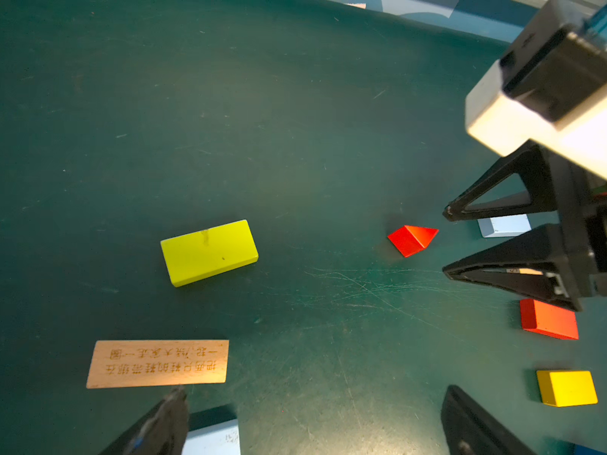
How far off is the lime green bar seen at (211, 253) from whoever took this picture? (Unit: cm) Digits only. 18.6
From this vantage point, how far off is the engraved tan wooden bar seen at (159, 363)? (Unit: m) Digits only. 0.162
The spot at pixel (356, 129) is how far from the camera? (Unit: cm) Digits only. 26.2
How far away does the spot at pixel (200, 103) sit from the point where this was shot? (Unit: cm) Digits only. 22.8
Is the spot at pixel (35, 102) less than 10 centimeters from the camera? No.
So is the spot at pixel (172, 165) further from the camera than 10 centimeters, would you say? Yes.
